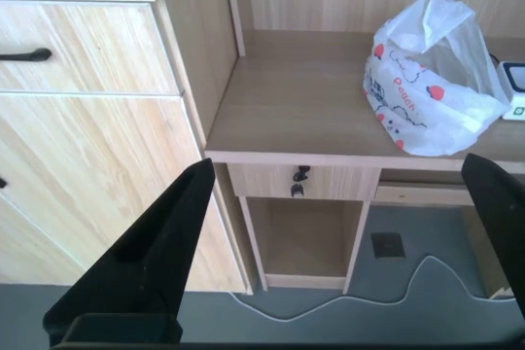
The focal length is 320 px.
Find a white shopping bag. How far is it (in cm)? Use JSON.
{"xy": [437, 100], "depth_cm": 48.5}
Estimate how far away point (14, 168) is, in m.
0.566
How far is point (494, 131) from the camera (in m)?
0.567
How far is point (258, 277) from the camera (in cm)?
102.6
